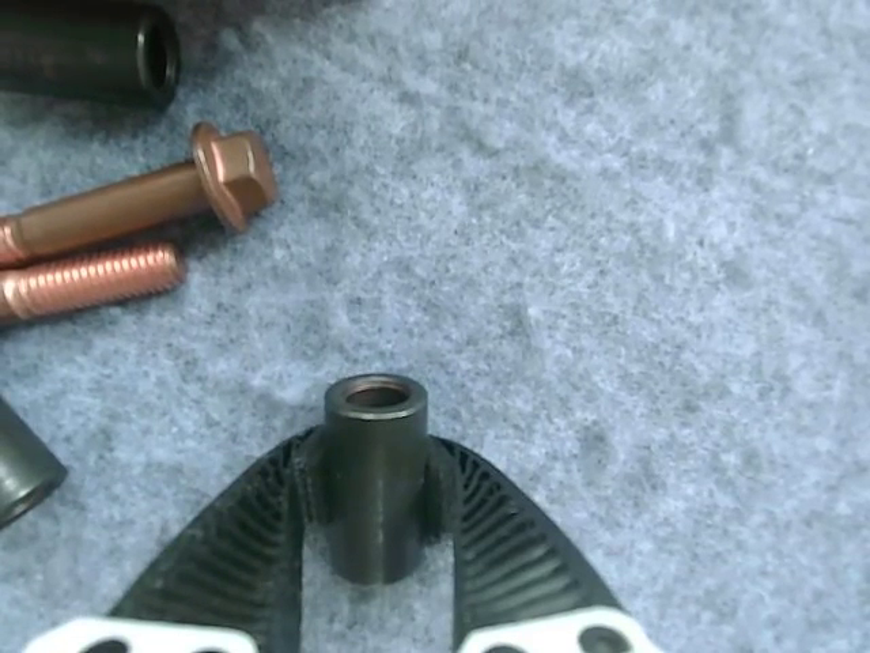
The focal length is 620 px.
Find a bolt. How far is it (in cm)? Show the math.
Pixel: (136, 204)
Opposite edges: (29, 208), (271, 167)
Size in pixels = √((271 - 29)² + (208 - 167)²) = 245 px
Physical size ≈ 4.7 cm
Depth = focal length · physical size / size in pixels = 620 · 4.7 / 245 = 11.9 cm
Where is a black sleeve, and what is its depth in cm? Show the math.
Pixel: (373, 476)
Opposite edges: (363, 585), (372, 375)
Size in pixels = √((372 - 363)² + (585 - 375)²) = 210 px
Physical size ≈ 3.7 cm
Depth = focal length · physical size / size in pixels = 620 · 3.7 / 210 = 10.9 cm
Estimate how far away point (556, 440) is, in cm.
13.3
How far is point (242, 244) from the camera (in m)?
0.13
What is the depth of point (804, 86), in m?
0.14
